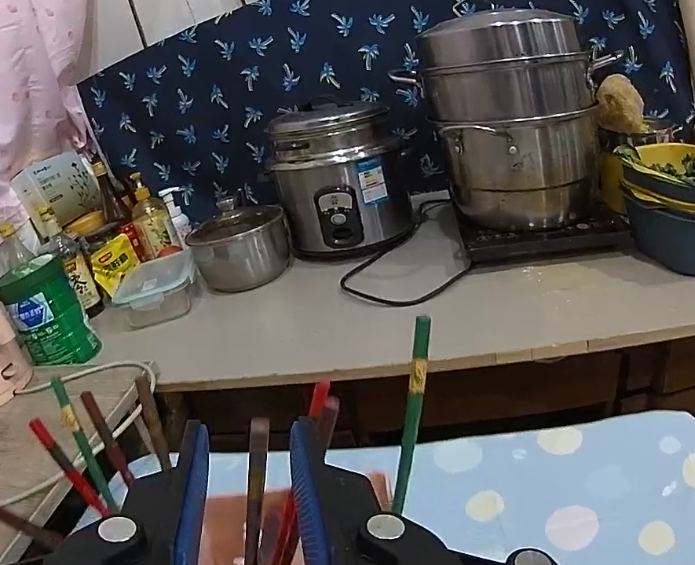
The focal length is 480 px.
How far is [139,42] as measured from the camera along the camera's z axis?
1073 millimetres

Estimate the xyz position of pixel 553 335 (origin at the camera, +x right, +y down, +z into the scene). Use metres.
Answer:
(0.250, 0.058, 0.547)

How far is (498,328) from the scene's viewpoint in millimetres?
586

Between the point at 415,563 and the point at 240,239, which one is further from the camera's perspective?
the point at 240,239

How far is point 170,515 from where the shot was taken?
0.079m

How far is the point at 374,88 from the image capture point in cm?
98.6

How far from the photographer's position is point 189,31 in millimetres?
959

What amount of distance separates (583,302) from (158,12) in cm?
113.8

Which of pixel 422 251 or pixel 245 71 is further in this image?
pixel 245 71

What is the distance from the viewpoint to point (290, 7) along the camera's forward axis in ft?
3.011

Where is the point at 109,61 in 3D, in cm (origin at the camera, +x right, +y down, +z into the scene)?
(-60.5, -61.0, 109.7)

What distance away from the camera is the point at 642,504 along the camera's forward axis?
0.334 metres

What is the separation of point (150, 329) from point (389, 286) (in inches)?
16.12

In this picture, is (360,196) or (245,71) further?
(245,71)

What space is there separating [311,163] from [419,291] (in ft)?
0.914

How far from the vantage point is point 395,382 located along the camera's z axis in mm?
681

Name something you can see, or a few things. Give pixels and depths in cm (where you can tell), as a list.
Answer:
- brown chopstick [256, 490]
- green chopstick [415, 409]: 24.7 cm

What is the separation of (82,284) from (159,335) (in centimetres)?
26.4
